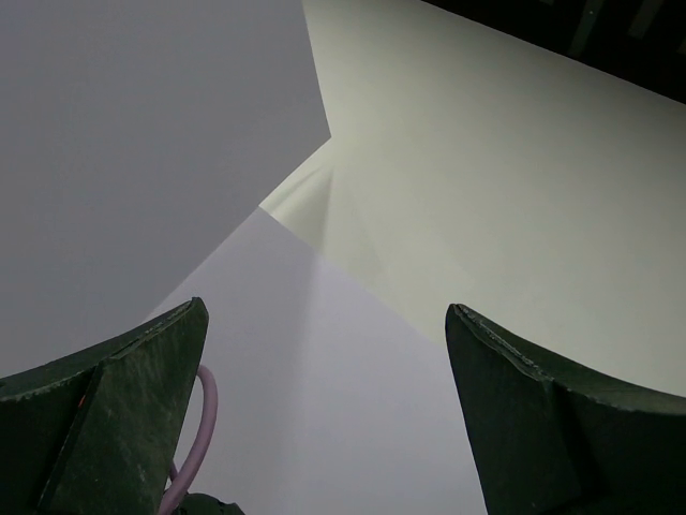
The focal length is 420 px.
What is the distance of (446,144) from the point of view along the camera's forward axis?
1390mm

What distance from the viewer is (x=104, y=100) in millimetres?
719

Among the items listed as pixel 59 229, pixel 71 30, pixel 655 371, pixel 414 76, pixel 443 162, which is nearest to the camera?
pixel 71 30

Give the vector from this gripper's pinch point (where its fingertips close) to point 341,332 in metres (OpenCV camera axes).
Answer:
(0.006, 0.168, 0.941)

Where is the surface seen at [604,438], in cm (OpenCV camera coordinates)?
(4.0, 2.7, 6.2)

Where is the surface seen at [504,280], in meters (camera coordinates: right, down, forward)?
(0.450, 0.056, 1.157)

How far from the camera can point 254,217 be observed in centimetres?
125.4

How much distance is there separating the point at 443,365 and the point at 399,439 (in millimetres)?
208

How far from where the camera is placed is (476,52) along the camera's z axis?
5.157ft

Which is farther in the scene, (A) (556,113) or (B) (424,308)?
(A) (556,113)

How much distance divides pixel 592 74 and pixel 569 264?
0.774m

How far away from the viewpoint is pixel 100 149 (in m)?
0.766

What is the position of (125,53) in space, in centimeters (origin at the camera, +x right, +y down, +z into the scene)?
(-36.2, -34.8, 69.8)

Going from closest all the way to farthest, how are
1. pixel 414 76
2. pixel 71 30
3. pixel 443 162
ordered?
pixel 71 30, pixel 443 162, pixel 414 76

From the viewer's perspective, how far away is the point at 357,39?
166.0 centimetres

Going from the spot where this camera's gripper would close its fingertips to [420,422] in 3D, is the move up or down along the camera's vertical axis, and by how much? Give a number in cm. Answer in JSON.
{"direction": "down", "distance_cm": 36.0}

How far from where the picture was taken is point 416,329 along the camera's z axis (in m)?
1.087

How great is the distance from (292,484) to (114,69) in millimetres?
898

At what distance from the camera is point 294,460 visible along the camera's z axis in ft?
3.133

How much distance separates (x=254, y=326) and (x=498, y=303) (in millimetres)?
658

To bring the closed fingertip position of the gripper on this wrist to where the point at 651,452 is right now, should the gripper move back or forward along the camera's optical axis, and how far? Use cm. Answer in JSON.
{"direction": "back", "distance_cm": 9.8}

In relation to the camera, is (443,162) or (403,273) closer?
(403,273)

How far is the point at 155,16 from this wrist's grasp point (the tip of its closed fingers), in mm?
764

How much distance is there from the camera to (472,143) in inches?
54.41

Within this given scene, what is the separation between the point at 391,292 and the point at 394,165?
444mm

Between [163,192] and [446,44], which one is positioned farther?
[446,44]

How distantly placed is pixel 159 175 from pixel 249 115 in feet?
0.839
